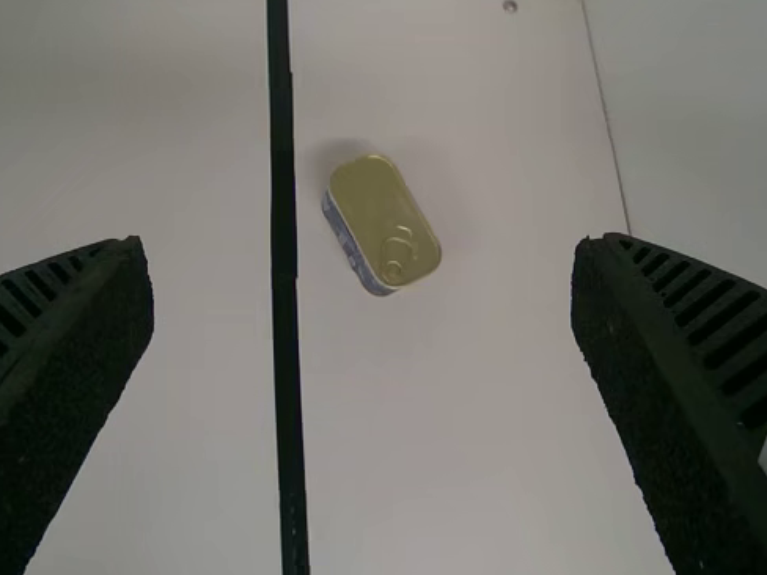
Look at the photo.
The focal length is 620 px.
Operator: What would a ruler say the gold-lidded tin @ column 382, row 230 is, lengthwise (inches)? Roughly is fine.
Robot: about 4 in
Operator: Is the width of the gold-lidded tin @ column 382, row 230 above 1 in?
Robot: yes
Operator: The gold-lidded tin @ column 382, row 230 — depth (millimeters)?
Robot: about 448 mm
